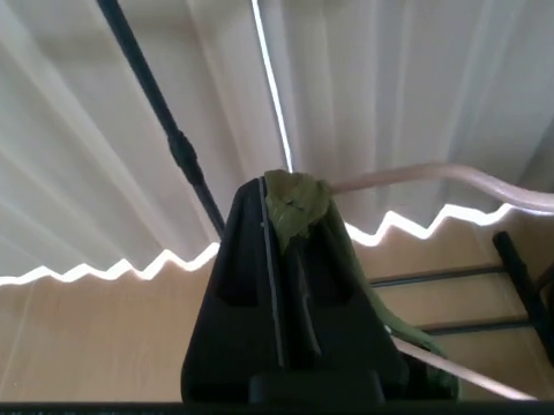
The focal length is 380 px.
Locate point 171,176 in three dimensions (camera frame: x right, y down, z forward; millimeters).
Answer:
(-286, -83, 988)

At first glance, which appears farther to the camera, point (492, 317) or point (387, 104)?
point (492, 317)

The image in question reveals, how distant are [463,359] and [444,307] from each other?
0.148 metres

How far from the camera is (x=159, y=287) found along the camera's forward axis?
4.464ft

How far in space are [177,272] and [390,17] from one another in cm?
107.2

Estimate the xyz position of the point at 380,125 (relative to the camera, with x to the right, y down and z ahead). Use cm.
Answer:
(23.4, -19.1, 89.7)

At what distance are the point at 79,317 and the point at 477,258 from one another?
1.385m

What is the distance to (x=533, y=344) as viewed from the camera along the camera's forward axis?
1.071 meters

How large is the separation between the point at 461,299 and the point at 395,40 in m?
0.795

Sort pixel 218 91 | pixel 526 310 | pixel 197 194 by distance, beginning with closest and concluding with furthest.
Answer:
pixel 197 194 → pixel 218 91 → pixel 526 310

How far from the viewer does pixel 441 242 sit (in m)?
1.261

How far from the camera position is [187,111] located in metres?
0.802

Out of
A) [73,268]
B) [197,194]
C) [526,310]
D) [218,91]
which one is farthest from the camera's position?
[73,268]

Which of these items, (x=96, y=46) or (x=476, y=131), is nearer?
(x=96, y=46)

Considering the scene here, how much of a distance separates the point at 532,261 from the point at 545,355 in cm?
26.8

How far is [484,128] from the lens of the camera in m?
0.924

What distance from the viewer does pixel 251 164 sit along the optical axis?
3.279 feet

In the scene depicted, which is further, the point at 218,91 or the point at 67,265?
the point at 67,265

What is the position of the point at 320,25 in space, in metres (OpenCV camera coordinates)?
(0.076, -0.332, 0.696)

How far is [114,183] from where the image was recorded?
1.023 m

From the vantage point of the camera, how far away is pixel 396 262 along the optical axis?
1.253 meters

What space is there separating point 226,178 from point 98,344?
802 mm

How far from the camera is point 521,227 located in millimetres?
1235
